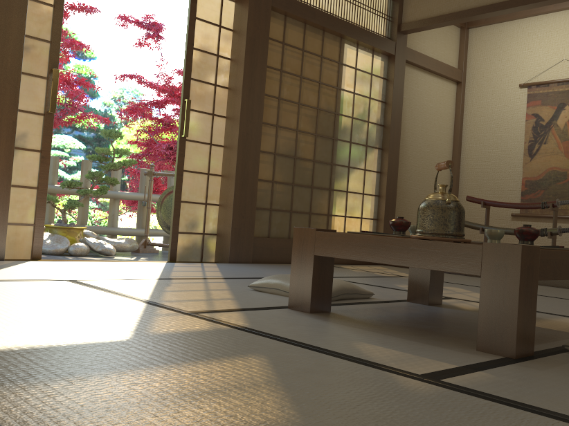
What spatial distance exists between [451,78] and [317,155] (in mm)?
2445

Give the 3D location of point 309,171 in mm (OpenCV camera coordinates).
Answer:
(231, -388, 5779)

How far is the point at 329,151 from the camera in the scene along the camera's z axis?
597 centimetres

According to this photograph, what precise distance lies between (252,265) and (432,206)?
291cm

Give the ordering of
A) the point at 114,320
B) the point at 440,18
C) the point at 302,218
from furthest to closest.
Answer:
the point at 440,18 > the point at 302,218 > the point at 114,320

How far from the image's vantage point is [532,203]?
19.6 ft

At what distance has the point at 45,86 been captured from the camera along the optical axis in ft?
13.5

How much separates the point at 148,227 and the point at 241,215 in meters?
2.41

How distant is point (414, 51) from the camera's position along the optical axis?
22.1ft

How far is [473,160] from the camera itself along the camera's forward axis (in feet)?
24.1

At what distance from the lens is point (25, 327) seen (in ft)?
5.89

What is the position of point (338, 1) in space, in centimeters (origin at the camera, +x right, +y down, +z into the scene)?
(52, -207, 596)

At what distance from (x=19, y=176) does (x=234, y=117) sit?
180 cm

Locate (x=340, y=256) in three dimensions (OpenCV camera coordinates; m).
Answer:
(0.22, 0.17, 2.43)

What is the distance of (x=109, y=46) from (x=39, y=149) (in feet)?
24.2

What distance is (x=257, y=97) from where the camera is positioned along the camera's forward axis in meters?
5.17

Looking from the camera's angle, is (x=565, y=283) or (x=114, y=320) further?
(x=565, y=283)

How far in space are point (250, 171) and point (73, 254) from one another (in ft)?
6.58

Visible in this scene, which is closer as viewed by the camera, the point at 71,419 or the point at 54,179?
the point at 71,419

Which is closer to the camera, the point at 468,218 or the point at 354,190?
the point at 354,190

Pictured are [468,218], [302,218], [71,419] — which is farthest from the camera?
[468,218]

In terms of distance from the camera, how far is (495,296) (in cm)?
196

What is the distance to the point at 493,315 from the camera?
1.96 metres
